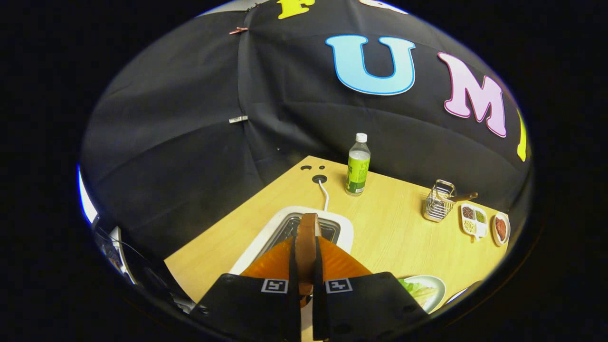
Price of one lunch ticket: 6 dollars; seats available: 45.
Operator: I want to know how far the green-labelled bottle located at (357, 165) is from the point located at (343, 227). [centimetres] A rough figure will do.
Robot: 27 cm
Operator: The spot at pixel (297, 168) is how far from the spot at pixel (312, 205)? [centimetres] A rough figure will do.
Robot: 25 cm
Operator: In the actual world, the spot at pixel (414, 149) is how far from the wooden table located at (394, 232)? [centimetres] A rough figure will do.
Robot: 35 cm
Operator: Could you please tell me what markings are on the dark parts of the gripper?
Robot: Small black-and-white square markers
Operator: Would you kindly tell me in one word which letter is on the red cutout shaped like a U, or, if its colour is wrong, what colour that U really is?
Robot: Blue
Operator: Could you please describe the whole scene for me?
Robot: A gripper reaches over a light wooden table that holds a bottle, a small wire basket, some dishes of food and a white-rimmed appliance or tray. Behind the table hangs a dark cloth decorated with large colourful letters. The view is round, with black around the edges.
Operator: The green-labelled bottle located at (357, 165) — depth? [centimetres] A rough figure will do.
Robot: 41 cm
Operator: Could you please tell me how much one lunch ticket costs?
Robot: One lunch ticket costs 6 dollars.
